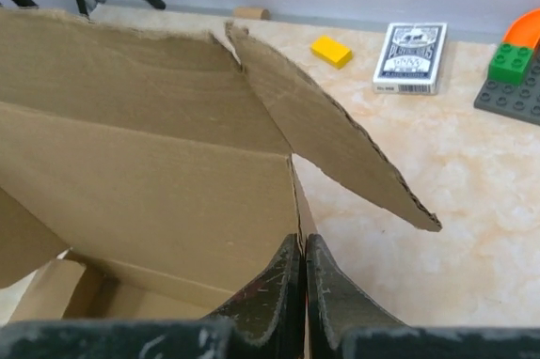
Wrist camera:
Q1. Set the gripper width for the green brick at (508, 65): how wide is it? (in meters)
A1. 0.03 m wide.

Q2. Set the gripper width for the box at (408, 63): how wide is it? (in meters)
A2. 0.07 m wide.

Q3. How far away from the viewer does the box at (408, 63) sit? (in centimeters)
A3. I'd say 43 cm.

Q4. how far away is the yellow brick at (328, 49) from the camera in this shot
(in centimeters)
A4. Depth: 49 cm.

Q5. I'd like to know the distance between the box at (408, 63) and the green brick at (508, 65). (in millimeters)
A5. It's about 98 mm.

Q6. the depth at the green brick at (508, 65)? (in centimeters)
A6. It's roughly 38 cm from the lens.

